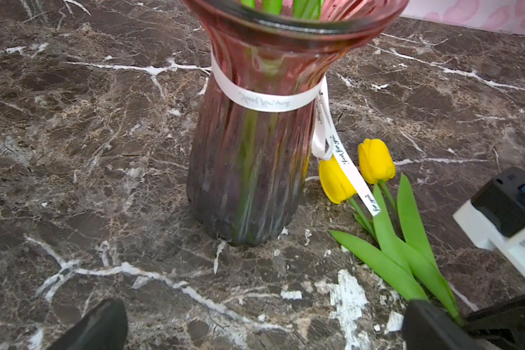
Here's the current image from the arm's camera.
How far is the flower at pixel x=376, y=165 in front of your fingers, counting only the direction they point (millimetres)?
200 mm
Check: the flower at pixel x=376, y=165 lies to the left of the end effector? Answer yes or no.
no
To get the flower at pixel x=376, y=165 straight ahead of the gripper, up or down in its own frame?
down
